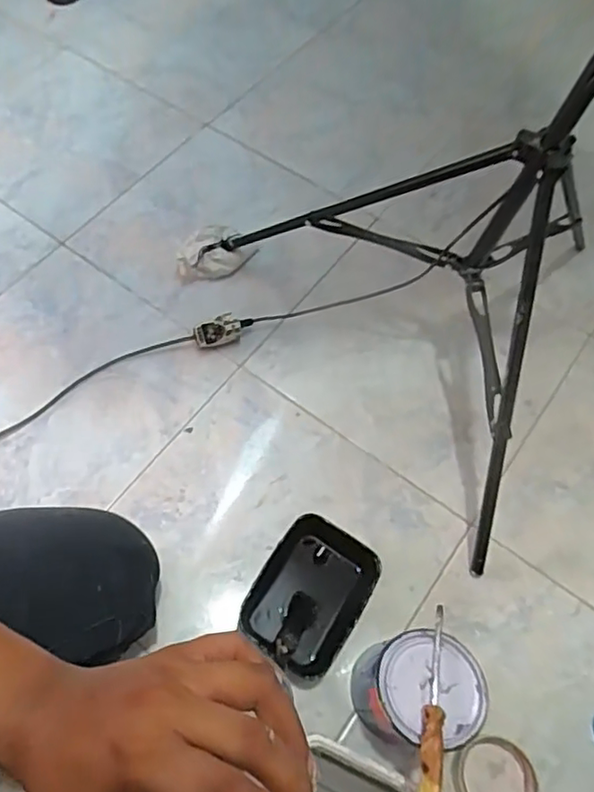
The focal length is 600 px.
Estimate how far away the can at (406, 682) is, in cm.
65.1
